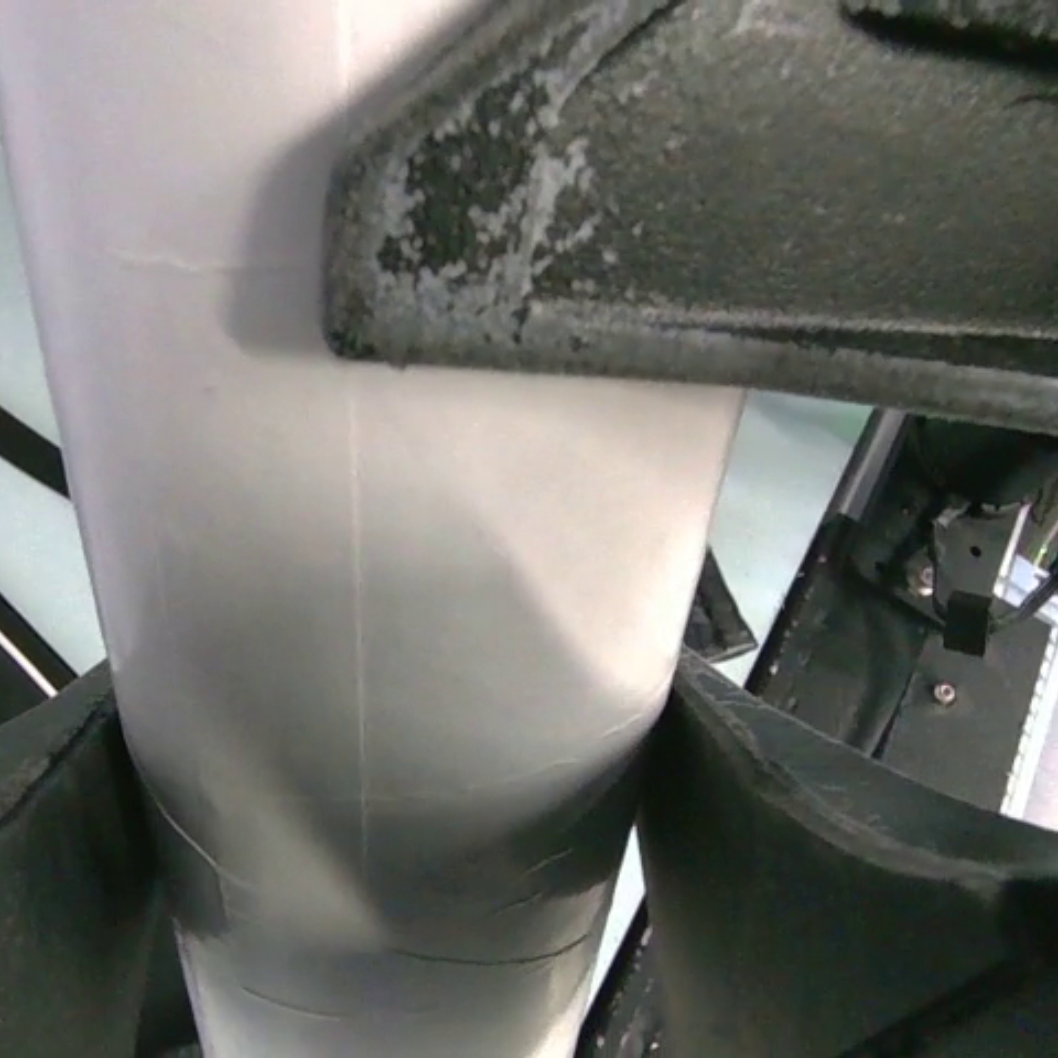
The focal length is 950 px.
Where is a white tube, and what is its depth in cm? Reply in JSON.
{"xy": [395, 545], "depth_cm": 7.6}
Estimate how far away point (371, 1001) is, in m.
0.108
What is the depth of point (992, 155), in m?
0.060
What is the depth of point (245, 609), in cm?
8.0
